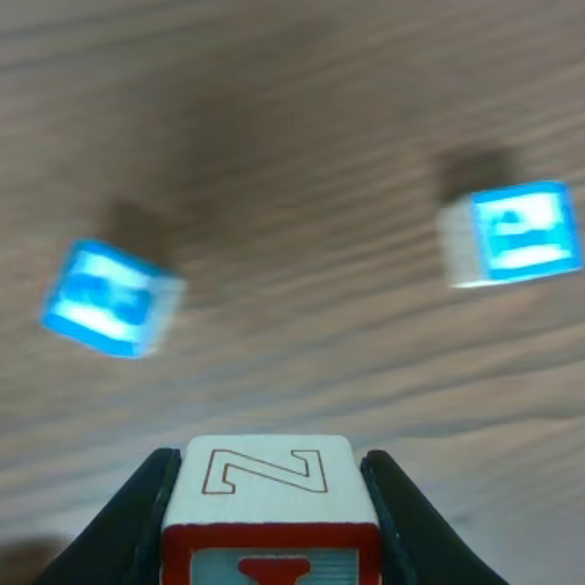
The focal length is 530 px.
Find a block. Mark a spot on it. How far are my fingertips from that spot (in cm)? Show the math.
Where the fingertips would meet: at (261, 479), depth ≈ 9.5 cm
Block: at (268, 522), depth ≈ 7.1 cm
Forward = object depth - fingertip depth = 7.1 - 9.5 = -2.4 cm
Right of the fingertips ≈ 0.1 cm
Down from the fingertips ≈ -0.3 cm
Distance = √(forward² + right² + down²) = √((-2.4)² + 0.1² + (-0.3)²) = 2.4 cm
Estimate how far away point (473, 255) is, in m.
0.177
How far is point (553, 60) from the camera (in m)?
0.204
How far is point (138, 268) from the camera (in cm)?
16.5
